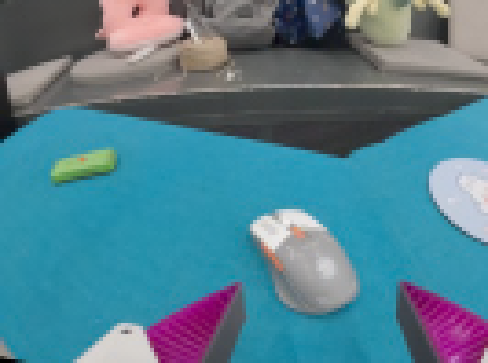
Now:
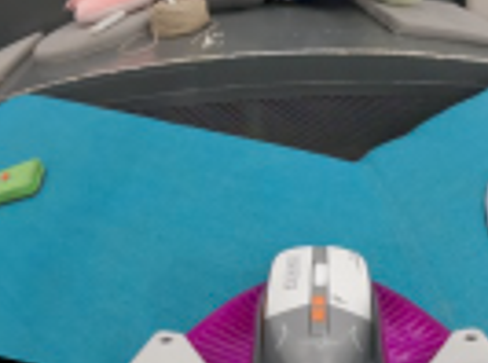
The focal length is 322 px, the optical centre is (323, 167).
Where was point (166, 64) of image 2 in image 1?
[199, 92]
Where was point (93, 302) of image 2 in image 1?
[170, 227]
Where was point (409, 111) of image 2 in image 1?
[391, 134]
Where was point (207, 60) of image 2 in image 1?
[230, 91]
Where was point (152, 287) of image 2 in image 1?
[213, 216]
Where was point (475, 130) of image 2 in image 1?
[431, 138]
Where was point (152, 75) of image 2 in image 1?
[187, 100]
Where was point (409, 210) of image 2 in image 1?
[375, 181]
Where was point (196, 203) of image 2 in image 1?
[239, 175]
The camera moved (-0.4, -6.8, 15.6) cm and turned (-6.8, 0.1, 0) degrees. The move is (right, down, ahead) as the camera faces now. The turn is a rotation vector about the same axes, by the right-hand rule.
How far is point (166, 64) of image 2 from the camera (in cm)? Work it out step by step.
In image 1: (199, 92)
Lens distortion: too large to triangulate
Estimated depth ≈ 51.5 cm
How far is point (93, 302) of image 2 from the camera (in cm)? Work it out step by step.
In image 1: (170, 227)
Lens distortion: too large to triangulate
Estimated depth ≈ 16.5 cm
